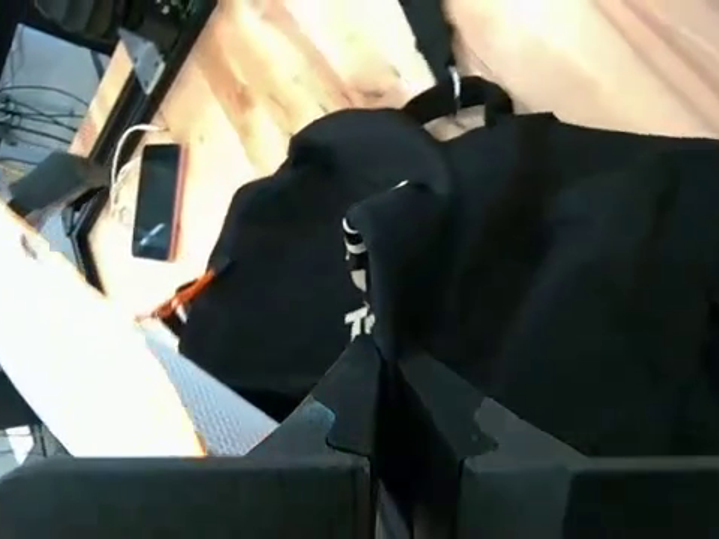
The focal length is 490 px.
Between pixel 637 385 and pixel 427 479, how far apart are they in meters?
0.210

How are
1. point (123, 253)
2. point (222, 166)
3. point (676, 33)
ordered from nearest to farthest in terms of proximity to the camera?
point (676, 33), point (222, 166), point (123, 253)

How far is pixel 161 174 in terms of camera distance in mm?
605

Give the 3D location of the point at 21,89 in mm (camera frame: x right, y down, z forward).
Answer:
(-769, -411, 1065)

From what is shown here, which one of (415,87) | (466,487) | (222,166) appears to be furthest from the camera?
(222,166)

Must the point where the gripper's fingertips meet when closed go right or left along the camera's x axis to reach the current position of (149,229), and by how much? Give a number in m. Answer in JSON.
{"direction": "left", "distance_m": 0.277}

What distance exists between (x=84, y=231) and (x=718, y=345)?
2.659 ft

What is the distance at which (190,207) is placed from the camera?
59.0cm

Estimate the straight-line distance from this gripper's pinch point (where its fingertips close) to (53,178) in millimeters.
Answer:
215

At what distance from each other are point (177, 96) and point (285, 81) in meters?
0.206

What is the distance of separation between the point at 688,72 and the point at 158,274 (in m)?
0.583

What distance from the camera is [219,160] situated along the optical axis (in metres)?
0.558

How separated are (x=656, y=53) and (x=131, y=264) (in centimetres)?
63.9

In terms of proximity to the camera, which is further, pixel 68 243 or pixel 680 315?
pixel 68 243

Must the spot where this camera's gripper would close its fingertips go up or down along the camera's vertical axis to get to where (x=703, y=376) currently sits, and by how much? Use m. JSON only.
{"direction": "down", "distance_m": 0.032}

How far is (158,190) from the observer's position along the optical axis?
1.992 feet

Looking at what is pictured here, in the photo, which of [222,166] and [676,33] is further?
[222,166]

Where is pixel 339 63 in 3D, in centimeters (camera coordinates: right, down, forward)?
(-2.0, -19.3, 45.3)

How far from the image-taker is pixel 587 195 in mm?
272

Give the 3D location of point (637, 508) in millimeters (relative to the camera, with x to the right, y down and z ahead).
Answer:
(21, 18, 37)

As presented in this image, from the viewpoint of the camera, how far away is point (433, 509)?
7.1 cm

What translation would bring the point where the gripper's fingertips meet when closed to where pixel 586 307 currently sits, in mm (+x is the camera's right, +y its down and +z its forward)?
(109, -1, 139)

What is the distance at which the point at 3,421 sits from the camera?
2338 millimetres

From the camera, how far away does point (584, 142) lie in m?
0.292

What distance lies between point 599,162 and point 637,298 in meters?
0.084

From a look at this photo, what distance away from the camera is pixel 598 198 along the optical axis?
268 mm
